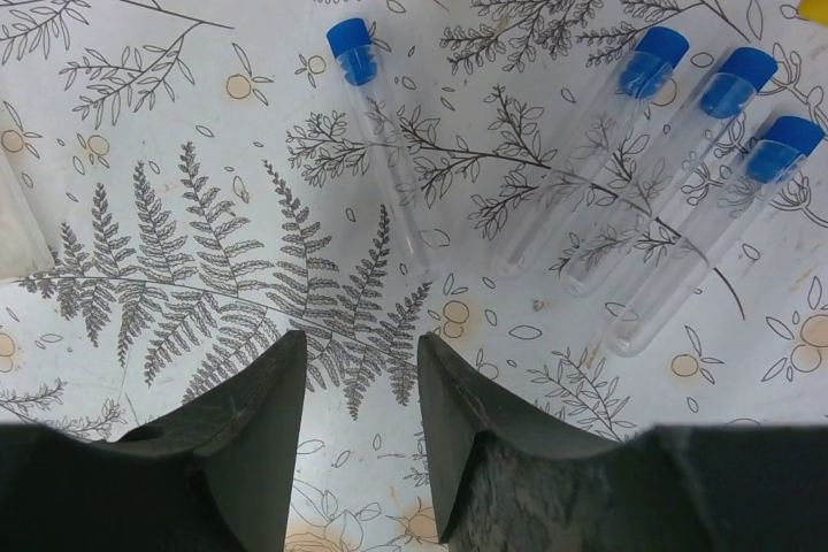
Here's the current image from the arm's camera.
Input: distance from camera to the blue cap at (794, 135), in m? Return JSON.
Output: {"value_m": 0.140}
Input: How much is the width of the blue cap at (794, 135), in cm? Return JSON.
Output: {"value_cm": 1.2}
